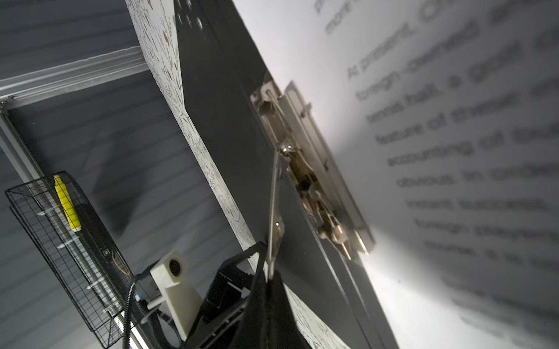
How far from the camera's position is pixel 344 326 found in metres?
0.165

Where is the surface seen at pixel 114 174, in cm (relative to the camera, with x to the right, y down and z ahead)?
(-45.6, 1.3, 57.4)

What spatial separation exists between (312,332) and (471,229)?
0.320m

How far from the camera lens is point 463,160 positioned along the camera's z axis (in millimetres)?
47

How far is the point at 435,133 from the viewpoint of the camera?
49mm

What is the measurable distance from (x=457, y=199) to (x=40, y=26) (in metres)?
0.681

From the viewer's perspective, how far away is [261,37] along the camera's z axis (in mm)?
87

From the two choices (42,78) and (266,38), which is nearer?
(266,38)

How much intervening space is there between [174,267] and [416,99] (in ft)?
0.882

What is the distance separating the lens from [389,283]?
0.091 m

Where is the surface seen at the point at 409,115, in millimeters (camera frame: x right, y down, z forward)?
(37, -14, 52)

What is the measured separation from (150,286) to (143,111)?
0.548m

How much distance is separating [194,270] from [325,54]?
732 millimetres

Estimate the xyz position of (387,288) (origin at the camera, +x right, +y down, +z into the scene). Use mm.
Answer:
(57, 53, 94)

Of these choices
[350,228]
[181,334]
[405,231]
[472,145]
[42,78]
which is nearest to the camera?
[472,145]

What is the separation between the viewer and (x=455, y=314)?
0.068m

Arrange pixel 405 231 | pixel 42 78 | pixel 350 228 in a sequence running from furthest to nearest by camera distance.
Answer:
pixel 42 78
pixel 350 228
pixel 405 231

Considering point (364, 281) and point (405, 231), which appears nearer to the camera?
point (405, 231)

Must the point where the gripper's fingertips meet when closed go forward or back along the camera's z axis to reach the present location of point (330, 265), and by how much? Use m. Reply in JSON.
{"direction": "forward", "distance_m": 0.042}

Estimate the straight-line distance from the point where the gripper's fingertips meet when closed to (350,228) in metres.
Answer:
0.047

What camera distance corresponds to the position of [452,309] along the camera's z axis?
0.068 meters

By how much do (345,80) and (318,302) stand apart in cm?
20.7

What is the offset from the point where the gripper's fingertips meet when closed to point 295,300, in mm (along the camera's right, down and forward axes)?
(39, 136, 203)

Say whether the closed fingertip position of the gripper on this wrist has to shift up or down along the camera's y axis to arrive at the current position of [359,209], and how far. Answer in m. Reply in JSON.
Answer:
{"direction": "up", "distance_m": 0.034}

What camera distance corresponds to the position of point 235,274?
293 mm

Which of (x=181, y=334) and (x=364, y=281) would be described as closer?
(x=364, y=281)

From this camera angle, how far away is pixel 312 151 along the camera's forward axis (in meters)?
0.093
